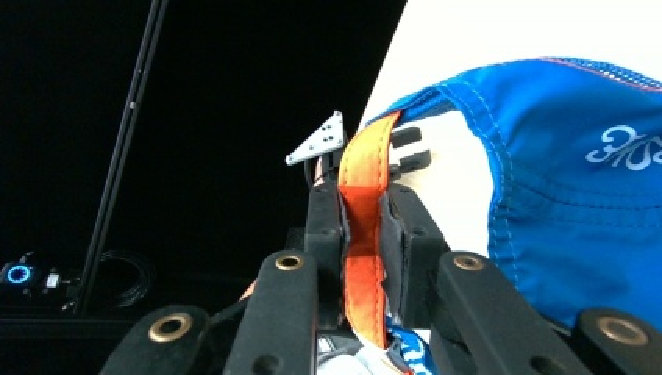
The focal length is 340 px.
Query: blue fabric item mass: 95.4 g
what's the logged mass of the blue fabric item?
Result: The blue fabric item's logged mass is 95.4 g.
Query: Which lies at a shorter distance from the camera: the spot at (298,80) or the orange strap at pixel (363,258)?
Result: The orange strap at pixel (363,258)
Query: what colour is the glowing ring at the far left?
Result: The glowing ring is blue.
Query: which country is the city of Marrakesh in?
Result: Morocco
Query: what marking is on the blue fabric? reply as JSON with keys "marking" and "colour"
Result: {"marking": "curly, swirl-like design", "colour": "white"}
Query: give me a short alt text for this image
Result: A black robot gripper holds an orange strap beside a blue fabric item on a white surface.
